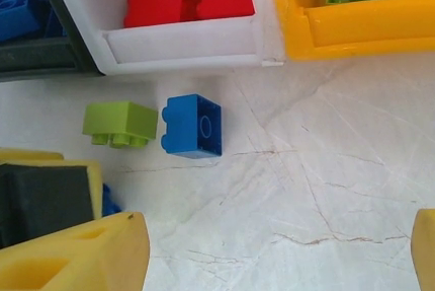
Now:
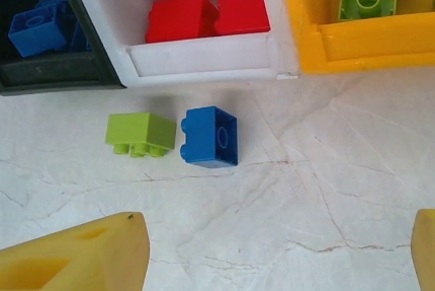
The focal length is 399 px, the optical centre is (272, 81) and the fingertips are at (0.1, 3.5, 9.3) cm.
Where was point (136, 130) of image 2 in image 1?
[115, 119]
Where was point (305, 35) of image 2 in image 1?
[291, 19]
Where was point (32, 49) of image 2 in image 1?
[4, 34]
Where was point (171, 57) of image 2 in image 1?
[151, 42]
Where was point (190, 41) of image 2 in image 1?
[171, 25]
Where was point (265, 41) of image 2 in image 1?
[249, 25]
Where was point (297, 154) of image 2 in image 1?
[284, 144]
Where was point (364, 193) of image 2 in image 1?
[353, 183]
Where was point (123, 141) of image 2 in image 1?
[102, 131]
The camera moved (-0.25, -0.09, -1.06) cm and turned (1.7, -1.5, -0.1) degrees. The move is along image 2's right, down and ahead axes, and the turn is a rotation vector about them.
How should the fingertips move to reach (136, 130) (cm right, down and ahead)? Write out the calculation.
In image 1: (115, 119)
Lens distortion: small
With the camera's turn undone = (115, 119) rotated by (-1.7, 1.5, 0.1) degrees = (126, 130)
Shift in x = 126 - 136 = -10 px
Pixels from centre = 126 - 272 = -146 px
Depth = (focal length * move right - pixels from centre * move ahead) / shift = (399 * (-0.25) - (-146) * (-1.06)) / (-10) = (-99.75 - 154.76) / (-10) = -254.51 / (-10) = 25.5 cm
Right of the camera = (x - centre x) * depth / focal length = (136 - 272) * 25.5 / 399 = -8.7 cm
Down from the camera = (y - centre y) * depth / focal length = (130 - 81) * 25.5 / 399 = 3.1 cm
From the fingertips = (right, down, depth) - fingertips = (-8.7, 3.1, 25.5) - (0.1, 3.5, 9.3) = (-8.8, -0.4, 16.2) cm
If I closed now, would that point be between the fingertips? no
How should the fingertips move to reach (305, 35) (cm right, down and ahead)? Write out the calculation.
In image 1: (291, 19)
Lens distortion: small
With the camera's turn undone = (291, 19) rotated by (-1.7, 1.5, 0.1) degrees = (301, 31)
Shift in x = 301 - 305 = -4 px, too small to triangulate
Estimated depth ~ 20.5 cm
Right of the camera = (x - centre x) * depth / focal length = (305 - 272) * 20.5 / 399 = 1.7 cm
Down from the camera = (y - centre y) * depth / focal length = (35 - 81) * 20.5 / 399 = -2.4 cm
From the fingertips = (right, down, depth) - fingertips = (1.7, -2.4, 20.5) - (0.1, 3.5, 9.3) = (1.6, -5.9, 11.2) cm
If I closed now, would that point be between the fingertips? no
